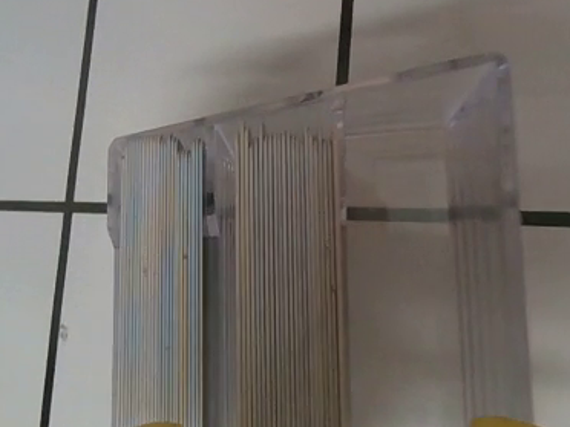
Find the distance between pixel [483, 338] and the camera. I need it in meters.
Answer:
0.157 m
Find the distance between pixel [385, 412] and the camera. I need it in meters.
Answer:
0.167 m
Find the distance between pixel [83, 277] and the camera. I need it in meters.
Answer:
0.213 m
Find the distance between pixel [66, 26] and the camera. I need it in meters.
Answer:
0.232 m
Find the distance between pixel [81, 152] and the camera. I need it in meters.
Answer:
0.221 m
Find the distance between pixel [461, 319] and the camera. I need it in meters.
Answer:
0.162 m
